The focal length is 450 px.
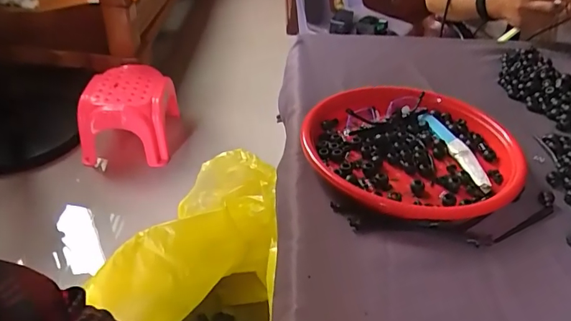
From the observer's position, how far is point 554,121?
2.146 feet

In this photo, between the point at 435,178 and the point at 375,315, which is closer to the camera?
the point at 375,315

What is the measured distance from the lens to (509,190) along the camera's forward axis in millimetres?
476

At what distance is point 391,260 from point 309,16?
5.768 ft

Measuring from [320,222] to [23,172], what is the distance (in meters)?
1.13

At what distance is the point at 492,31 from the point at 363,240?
0.95 metres

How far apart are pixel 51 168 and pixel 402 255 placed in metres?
1.18

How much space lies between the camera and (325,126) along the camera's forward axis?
0.60 m

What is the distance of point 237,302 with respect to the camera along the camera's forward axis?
0.77m

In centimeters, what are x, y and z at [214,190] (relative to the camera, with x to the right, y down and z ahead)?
(-11.1, 4.7, 69.3)

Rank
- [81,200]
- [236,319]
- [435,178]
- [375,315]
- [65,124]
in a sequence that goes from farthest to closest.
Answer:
[81,200] → [65,124] → [236,319] → [435,178] → [375,315]

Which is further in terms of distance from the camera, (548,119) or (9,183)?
(9,183)

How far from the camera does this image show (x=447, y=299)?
0.39m

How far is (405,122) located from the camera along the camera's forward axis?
615 mm

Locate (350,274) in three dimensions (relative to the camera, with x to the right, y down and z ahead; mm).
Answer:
(58, 102, 399)

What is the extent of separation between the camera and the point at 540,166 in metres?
0.56

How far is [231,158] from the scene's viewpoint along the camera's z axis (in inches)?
27.32

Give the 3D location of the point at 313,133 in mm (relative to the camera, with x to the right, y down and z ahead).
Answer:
(36, -35, 572)

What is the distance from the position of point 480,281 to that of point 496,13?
80.4 centimetres

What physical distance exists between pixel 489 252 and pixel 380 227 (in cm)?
10.7

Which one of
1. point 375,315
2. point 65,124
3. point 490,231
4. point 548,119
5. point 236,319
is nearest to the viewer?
point 375,315

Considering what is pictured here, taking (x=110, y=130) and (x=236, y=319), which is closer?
(x=236, y=319)

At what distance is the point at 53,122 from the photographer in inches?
49.35
